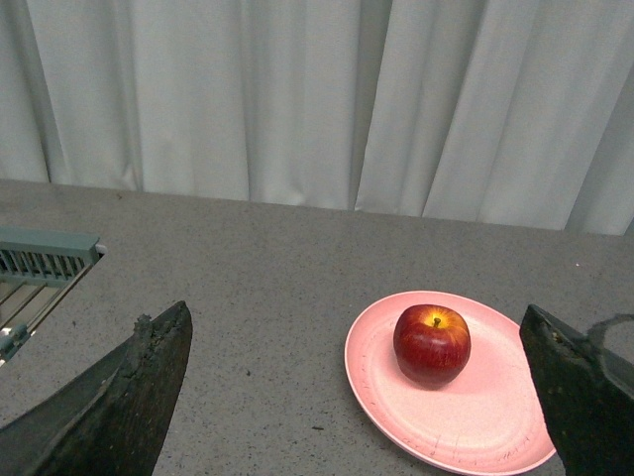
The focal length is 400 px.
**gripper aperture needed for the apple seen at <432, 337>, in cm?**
~7.5 centimeters.

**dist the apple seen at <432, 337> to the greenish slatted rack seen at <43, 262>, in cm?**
~58.3 centimeters.

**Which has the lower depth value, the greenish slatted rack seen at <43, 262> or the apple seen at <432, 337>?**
The apple.

